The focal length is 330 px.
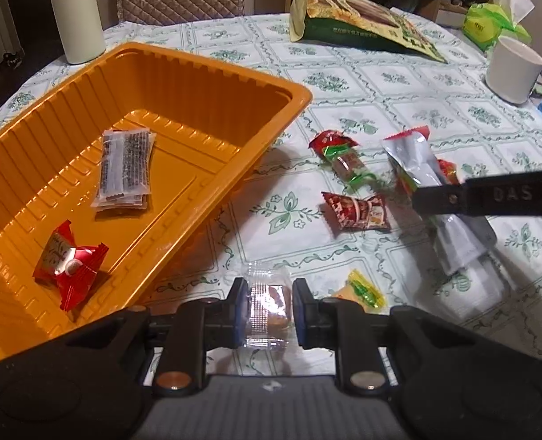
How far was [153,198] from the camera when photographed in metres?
0.248

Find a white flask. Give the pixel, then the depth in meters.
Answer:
(74, 6), 0.329 meters

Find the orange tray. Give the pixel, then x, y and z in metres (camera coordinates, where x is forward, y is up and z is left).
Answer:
[236, 79], at (0.249, 0.112, 0.028)

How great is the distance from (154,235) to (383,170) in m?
0.197

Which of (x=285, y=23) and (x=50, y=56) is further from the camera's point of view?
(x=50, y=56)

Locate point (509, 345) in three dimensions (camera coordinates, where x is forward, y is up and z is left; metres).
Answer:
(0.183, -0.094, -0.173)

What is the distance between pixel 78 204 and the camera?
9.56 inches

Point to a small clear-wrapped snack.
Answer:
(269, 308)

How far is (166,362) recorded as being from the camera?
0.221 ft

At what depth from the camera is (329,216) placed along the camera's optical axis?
24.6 centimetres

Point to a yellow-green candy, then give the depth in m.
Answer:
(363,290), 0.201 m

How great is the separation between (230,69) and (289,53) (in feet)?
0.640

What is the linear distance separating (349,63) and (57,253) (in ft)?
1.305

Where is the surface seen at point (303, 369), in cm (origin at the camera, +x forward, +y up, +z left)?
(18.0, -8.7, -1.9)

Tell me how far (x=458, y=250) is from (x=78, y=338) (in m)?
0.204

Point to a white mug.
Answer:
(514, 68)

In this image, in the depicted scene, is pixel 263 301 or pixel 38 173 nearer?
pixel 263 301

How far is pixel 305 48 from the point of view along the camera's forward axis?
419 mm

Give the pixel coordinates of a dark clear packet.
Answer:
(125,168)

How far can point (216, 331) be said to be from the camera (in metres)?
0.096

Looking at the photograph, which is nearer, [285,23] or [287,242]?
[287,242]

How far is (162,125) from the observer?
301mm

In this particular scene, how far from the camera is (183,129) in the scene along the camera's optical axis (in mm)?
299
